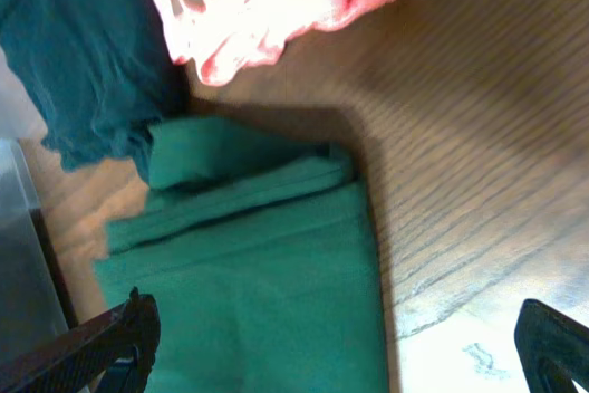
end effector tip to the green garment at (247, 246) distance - 2.9 in.
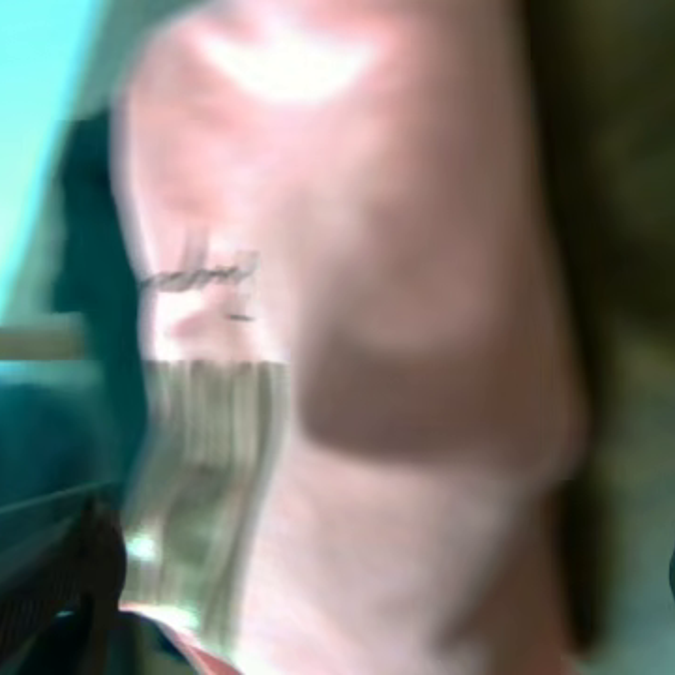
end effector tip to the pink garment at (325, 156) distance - 3.0 in.
